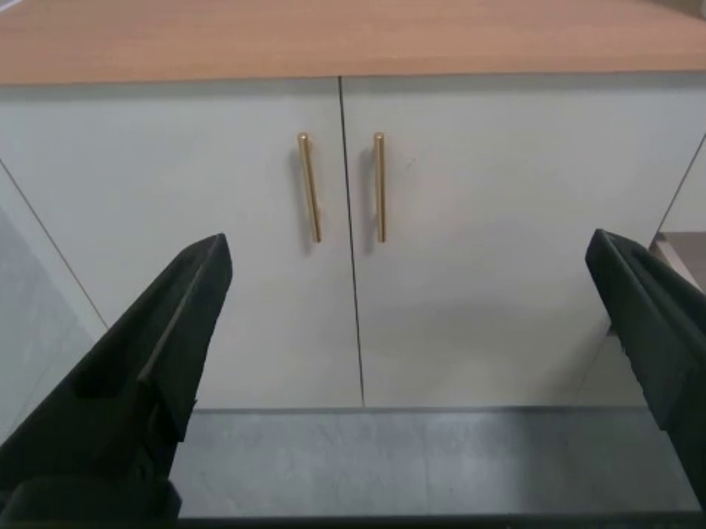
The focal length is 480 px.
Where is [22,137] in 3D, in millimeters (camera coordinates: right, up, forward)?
(-376, 145, 561)

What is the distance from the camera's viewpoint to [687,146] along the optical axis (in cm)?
53.8

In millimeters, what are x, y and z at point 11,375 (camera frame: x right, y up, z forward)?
(-461, -150, 660)

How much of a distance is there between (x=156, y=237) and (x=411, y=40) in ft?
1.364

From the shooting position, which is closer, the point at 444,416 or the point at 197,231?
the point at 197,231

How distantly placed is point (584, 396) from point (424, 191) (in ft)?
2.057

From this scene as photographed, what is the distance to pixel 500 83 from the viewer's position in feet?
1.620

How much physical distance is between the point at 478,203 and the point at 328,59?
25.8 centimetres

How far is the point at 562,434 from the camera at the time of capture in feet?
3.379

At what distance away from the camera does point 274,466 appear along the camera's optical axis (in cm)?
103.5

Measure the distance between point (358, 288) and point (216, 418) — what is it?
0.601 meters

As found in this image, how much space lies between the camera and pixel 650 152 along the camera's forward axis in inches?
21.48

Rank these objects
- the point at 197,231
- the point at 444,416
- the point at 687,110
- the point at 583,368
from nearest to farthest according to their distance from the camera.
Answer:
1. the point at 687,110
2. the point at 197,231
3. the point at 583,368
4. the point at 444,416

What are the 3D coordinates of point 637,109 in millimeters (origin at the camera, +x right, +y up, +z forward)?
(314, 171, 509)

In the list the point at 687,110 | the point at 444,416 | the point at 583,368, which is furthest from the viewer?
the point at 444,416

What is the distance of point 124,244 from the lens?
2.213 feet

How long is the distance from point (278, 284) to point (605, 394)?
0.699 meters

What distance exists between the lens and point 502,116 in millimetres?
522

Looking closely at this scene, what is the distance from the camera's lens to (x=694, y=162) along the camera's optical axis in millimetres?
554

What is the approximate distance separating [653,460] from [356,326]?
2.393 ft

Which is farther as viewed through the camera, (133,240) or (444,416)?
(444,416)

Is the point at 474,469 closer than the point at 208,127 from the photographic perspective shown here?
No

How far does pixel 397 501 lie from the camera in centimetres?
96.3
